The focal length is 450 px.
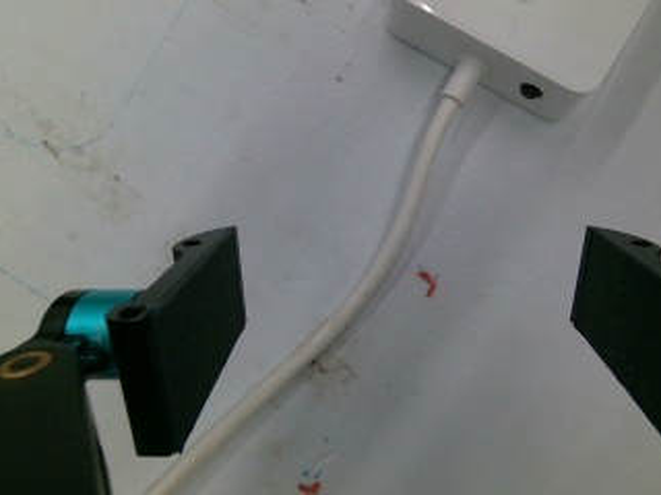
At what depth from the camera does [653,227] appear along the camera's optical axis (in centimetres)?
17.0

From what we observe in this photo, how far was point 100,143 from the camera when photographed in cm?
20.4

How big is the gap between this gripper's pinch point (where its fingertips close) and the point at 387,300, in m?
0.072

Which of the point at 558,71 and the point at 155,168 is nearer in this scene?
the point at 558,71

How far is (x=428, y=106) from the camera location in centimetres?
18.4

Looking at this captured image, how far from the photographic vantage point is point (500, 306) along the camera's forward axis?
0.176 metres

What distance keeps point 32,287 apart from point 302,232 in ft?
0.396

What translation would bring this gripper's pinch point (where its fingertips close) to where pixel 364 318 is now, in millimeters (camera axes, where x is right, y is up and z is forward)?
(-5, -22, 72)

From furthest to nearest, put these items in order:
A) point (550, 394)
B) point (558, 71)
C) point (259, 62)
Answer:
point (259, 62)
point (550, 394)
point (558, 71)

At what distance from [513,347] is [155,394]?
144 millimetres

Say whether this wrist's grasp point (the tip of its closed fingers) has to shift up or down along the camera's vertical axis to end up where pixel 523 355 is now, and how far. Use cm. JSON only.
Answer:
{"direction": "down", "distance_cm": 3.6}

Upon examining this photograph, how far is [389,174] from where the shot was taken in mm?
185

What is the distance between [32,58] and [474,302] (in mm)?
220

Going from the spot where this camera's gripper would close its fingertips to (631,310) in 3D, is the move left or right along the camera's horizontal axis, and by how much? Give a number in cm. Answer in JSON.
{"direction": "right", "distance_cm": 3.9}

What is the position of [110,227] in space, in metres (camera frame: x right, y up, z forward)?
(-0.094, 0.008, 0.201)

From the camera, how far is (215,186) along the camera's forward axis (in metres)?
0.195

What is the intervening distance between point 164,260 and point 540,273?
0.157 meters

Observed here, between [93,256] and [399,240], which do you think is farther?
[93,256]

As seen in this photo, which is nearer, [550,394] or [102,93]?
[550,394]

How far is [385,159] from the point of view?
7.31 inches

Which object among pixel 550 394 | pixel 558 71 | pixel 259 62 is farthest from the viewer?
pixel 259 62

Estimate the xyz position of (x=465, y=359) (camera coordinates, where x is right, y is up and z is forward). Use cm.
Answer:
(5.5, -4.6, 17.8)

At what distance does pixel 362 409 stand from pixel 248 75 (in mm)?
149

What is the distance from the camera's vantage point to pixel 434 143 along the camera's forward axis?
17.3 cm

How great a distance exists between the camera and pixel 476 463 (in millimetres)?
175

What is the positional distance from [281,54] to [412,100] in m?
0.059

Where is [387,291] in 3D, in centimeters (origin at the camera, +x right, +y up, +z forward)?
(2.4, -1.8, 18.3)
